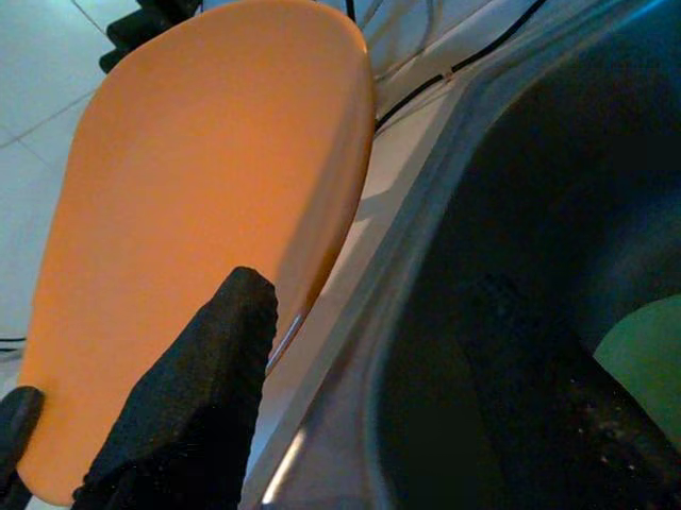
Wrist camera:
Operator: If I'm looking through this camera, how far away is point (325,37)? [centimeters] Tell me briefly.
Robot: From the viewpoint of this photo, point (325,37) is 15.2 centimeters away.
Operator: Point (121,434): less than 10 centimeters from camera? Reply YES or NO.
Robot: YES
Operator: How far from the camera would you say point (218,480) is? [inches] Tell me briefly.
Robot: Point (218,480) lies at roughly 2.4 inches from the camera.
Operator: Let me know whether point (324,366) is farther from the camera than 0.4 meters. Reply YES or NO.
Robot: NO
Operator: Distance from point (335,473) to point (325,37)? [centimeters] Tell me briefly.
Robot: As the crow flies, point (325,37) to point (335,473) is 15.7 centimeters.
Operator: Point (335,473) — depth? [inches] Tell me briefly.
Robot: Point (335,473) appears at a camera distance of 6.0 inches.
